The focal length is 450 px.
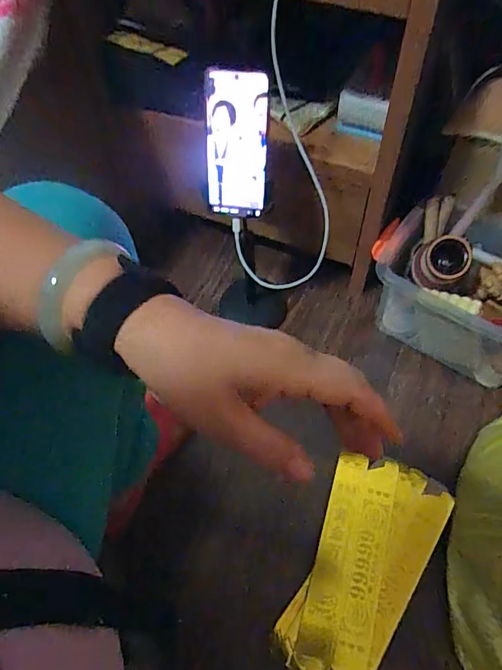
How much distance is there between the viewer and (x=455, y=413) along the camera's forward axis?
2.220 ft

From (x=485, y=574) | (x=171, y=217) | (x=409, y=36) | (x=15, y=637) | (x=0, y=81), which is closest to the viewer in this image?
(x=15, y=637)

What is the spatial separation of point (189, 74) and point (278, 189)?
0.19 m

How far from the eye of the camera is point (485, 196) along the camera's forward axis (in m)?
0.64

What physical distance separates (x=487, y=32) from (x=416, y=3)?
18.4 centimetres

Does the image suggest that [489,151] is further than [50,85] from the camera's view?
No

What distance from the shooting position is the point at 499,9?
0.52m

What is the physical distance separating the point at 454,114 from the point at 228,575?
73.5cm

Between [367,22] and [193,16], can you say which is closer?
[367,22]

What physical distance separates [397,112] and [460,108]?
20.8 centimetres

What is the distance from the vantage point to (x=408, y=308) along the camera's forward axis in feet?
2.39

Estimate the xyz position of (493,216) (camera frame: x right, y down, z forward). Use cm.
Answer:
(35.6, -17.2, 66.2)

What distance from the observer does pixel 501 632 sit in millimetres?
466

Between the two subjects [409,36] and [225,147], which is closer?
[409,36]

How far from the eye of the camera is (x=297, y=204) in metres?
0.72

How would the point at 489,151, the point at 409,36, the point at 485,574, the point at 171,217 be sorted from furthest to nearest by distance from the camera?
1. the point at 171,217
2. the point at 489,151
3. the point at 485,574
4. the point at 409,36

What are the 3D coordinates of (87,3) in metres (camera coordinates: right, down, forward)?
(-0.210, -0.425, 0.618)

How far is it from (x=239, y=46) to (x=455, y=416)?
597mm

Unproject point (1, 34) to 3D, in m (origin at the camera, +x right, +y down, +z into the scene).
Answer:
(-0.276, -0.331, 0.533)

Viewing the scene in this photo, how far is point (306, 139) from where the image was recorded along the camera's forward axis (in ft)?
2.14

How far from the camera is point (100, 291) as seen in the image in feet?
0.81

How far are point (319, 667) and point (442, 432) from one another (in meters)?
0.36

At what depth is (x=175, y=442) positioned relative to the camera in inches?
24.97
